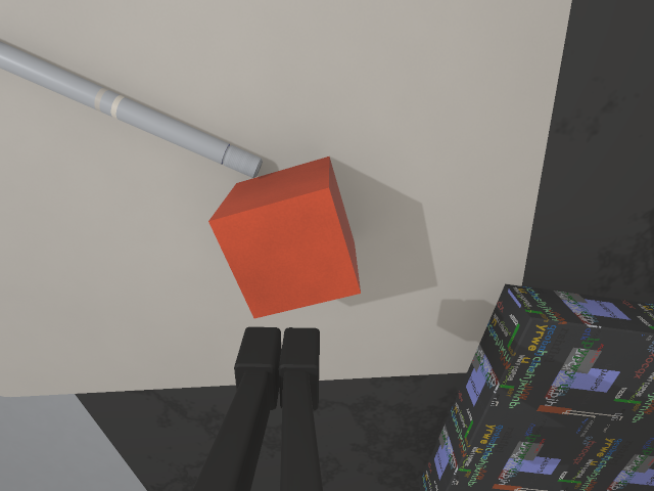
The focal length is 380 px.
Operator: please estimate depth for the pen near column 127, row 110
Robot: About 5.6 in.
Operator: Estimate depth: the block near column 288, row 238.
Robot: About 5.1 in.
Operator: Need depth of point column 579, row 152 from the camera.
Robot: About 6.2 in.
Operator: In this photo, does the box near column 553, row 399 lie less than 6 in from the point the shot was taken from? Write 1 for yes and 0 for no.
Robot: 0
Operator: Quick one: depth of point column 144, row 64?
Robot: About 5.7 in.
Operator: Need the camera-distance difference: point column 41, row 467 minus point column 4, row 353.
Robot: About 60.8 in.
Operator: quick q: point column 206, row 11 farther from cam than point column 427, row 485? Write 1 for yes and 0 for no.
Robot: 0
Operator: Estimate how far from the lens point column 88, row 449 is.
Robot: About 66.5 in.
